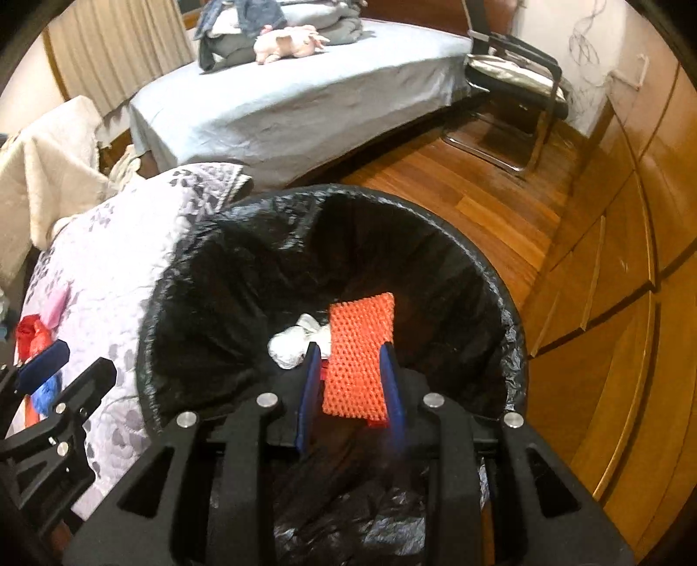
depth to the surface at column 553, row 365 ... 0.31 m
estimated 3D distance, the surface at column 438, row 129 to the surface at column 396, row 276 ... 1.31 m
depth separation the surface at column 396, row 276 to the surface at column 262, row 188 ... 0.44 m
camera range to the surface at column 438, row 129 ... 1.21 m
